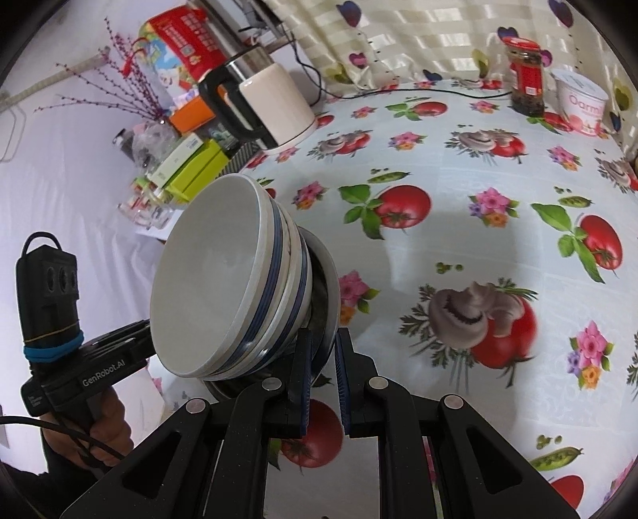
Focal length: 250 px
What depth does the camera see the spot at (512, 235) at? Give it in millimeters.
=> 177
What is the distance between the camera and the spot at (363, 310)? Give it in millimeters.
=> 219
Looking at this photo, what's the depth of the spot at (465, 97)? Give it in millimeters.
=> 309
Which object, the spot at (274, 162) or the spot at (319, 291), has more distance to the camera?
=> spot at (274, 162)
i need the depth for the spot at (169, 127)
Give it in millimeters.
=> 610
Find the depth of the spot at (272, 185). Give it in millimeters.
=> 411
